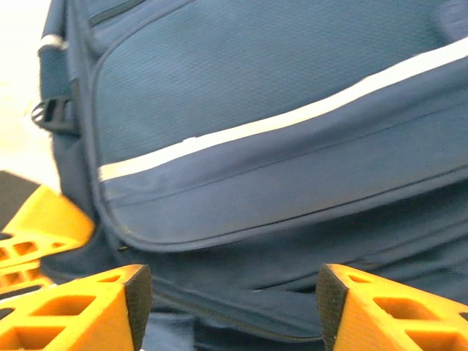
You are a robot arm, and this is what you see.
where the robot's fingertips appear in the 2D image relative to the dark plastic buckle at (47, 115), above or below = below
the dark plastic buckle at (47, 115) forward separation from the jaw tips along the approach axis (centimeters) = 15.3
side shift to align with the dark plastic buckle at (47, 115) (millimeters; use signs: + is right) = -149
